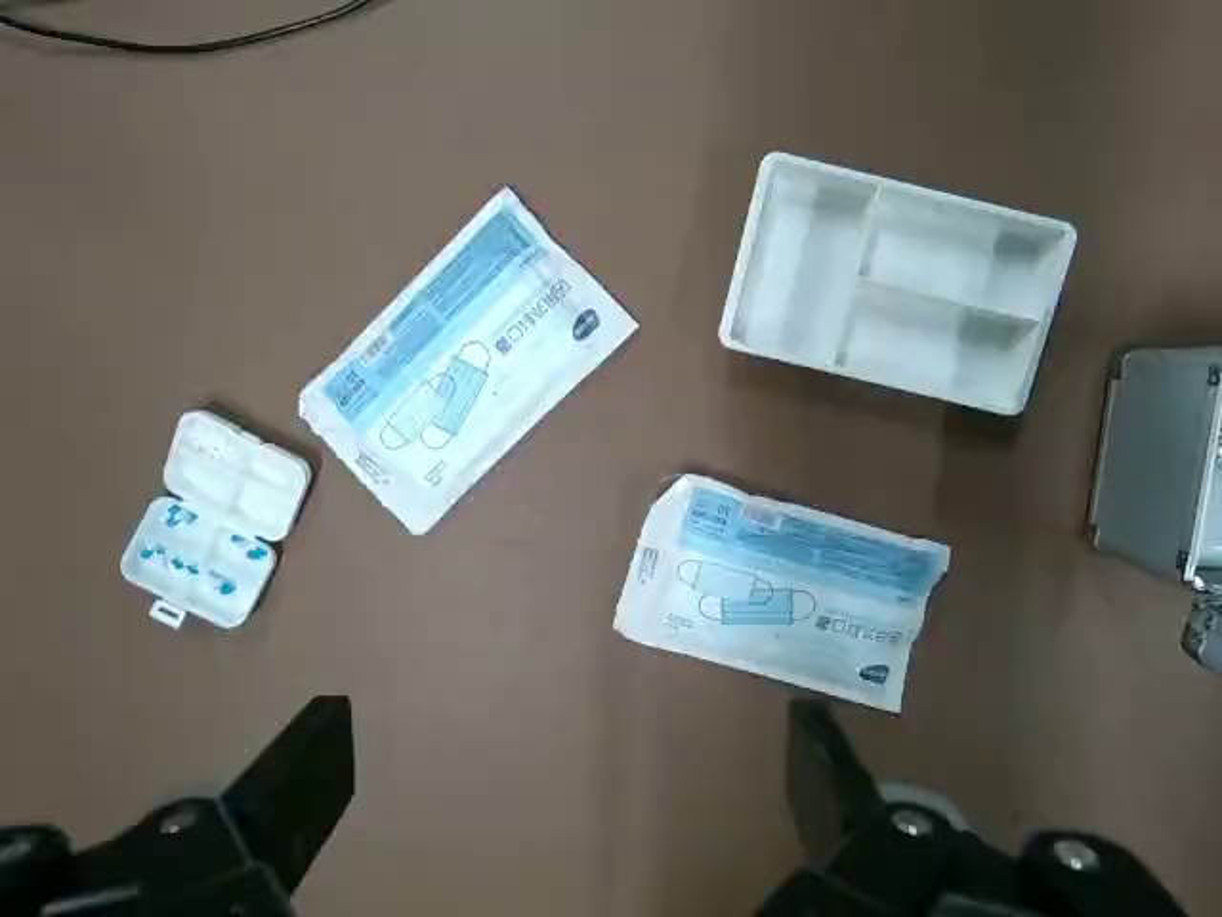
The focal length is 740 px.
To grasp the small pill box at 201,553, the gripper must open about 110 millimeters.
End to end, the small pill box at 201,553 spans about 175 millimeters.
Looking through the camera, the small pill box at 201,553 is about 603 millimeters away.
